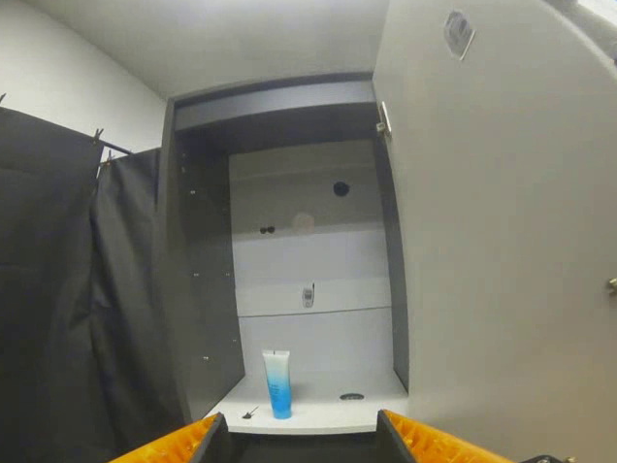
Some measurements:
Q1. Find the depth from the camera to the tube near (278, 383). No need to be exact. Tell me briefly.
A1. Depth: 42 cm.

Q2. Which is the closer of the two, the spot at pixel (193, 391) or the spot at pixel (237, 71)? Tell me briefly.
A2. It's the spot at pixel (193, 391).

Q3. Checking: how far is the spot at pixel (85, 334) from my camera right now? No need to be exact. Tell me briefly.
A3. The depth is 86 cm.

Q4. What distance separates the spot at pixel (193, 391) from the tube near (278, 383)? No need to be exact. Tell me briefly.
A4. I'd say 14 cm.

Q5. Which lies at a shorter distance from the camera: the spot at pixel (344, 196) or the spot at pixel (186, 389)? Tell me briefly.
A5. Going with the spot at pixel (186, 389).

